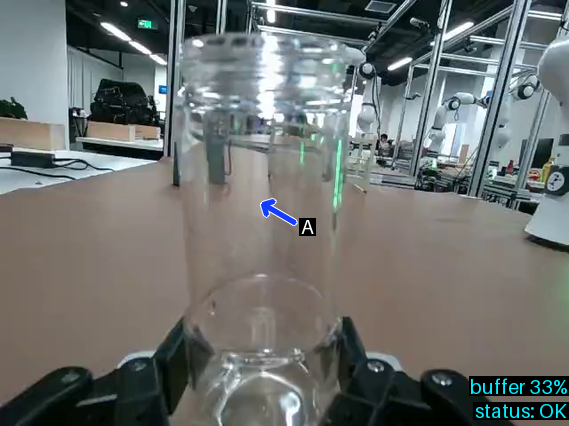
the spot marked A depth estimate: 11.4 cm
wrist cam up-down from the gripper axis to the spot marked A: up: 6.0 cm
